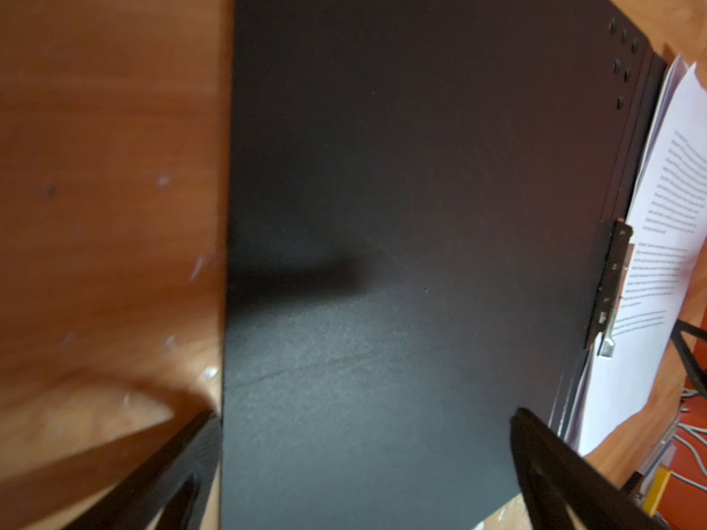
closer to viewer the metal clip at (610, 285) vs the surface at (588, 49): the surface at (588, 49)
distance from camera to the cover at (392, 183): 4.2 inches
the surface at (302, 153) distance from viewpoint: 3.5 inches
